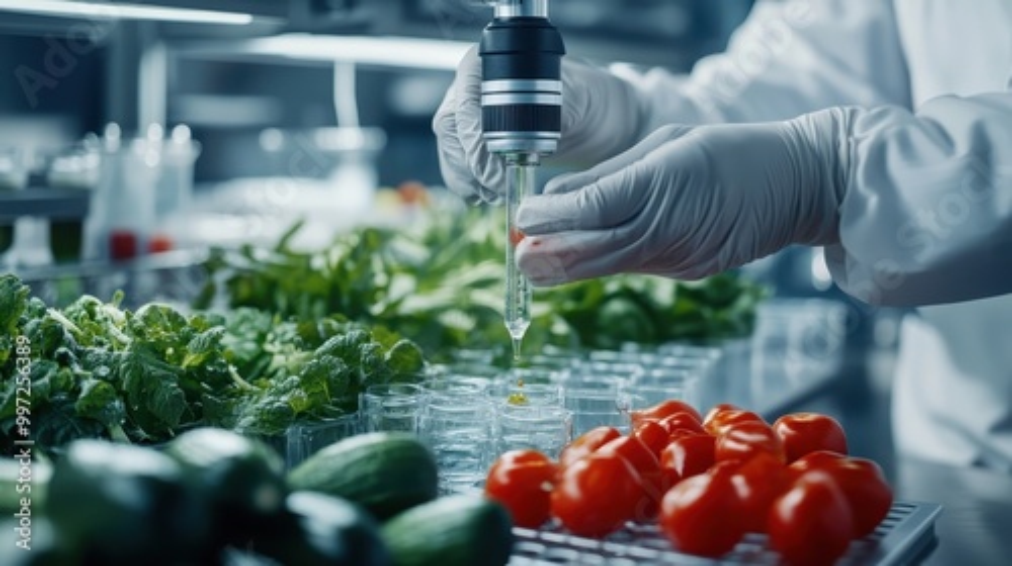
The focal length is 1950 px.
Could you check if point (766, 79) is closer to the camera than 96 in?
Yes
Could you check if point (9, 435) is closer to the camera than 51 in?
Yes
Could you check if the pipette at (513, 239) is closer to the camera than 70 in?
Yes
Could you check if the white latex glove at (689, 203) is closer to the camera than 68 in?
Yes
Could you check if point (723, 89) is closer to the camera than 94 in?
Yes
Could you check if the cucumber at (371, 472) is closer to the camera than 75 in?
Yes
